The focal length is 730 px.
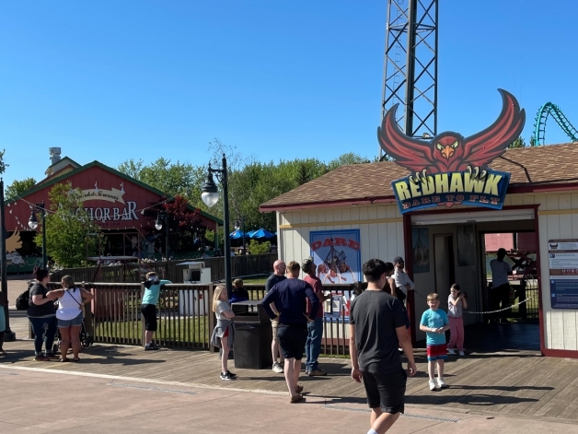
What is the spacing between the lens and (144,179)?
77.9 m

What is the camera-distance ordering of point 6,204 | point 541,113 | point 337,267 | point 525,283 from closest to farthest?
1. point 337,267
2. point 525,283
3. point 6,204
4. point 541,113

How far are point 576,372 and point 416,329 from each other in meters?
3.86

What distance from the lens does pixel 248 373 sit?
11.6m

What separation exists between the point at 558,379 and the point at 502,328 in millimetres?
5775

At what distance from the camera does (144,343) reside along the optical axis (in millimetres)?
14849

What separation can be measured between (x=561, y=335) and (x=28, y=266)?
38.2 m

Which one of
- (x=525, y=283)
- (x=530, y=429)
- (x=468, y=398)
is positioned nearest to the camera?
(x=530, y=429)

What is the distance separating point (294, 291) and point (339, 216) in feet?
15.9

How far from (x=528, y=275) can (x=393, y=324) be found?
58.1 ft

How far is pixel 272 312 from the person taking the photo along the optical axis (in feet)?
30.2

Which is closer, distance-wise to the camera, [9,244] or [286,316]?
[286,316]

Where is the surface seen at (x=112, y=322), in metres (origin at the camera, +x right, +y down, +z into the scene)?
(-3.65, 2.19, 15.67)

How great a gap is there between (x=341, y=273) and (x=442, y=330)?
14.8ft

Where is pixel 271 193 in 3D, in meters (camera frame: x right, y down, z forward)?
(-1.39, -2.02, 62.20)

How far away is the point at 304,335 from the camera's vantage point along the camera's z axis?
9.28 m

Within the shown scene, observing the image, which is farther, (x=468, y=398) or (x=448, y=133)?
(x=448, y=133)

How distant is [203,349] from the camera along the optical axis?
14.2m

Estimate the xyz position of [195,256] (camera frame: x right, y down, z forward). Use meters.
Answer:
(-5.32, 2.28, 42.71)

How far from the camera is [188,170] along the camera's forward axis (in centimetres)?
7797

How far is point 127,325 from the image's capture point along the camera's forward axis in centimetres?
1552

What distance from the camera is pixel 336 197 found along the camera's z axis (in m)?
13.7

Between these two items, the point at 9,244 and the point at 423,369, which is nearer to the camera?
the point at 423,369
